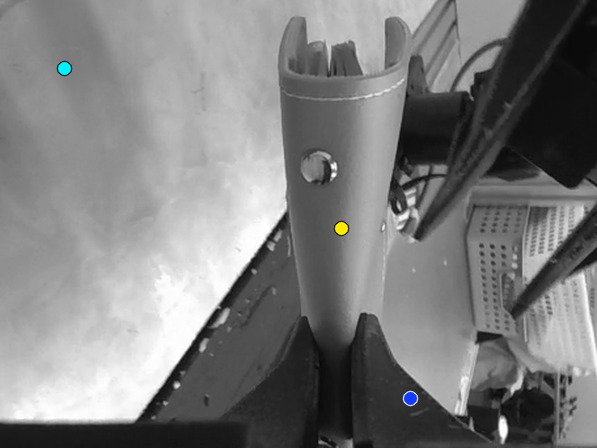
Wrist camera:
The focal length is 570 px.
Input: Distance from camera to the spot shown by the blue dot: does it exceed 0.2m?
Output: No
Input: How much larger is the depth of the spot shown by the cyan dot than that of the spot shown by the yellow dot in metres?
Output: 0.088m
